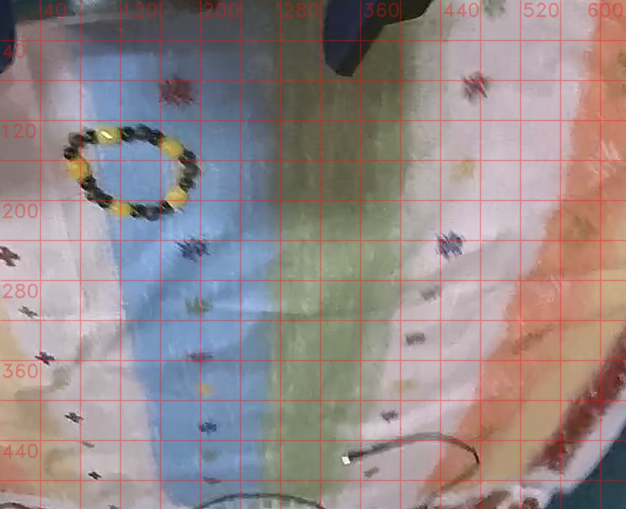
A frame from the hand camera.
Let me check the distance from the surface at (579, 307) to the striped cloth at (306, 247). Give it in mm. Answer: 298
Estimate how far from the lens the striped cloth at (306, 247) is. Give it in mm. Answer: 373
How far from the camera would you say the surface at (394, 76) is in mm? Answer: 297
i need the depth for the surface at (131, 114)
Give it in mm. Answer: 292
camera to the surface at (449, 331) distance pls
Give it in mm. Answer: 458
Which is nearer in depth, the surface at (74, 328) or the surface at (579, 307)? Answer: surface at (74, 328)
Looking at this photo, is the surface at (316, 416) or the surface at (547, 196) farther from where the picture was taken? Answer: surface at (316, 416)
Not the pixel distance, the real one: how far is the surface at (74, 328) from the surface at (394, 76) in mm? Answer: 312
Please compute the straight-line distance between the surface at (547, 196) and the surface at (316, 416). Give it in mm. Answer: 302
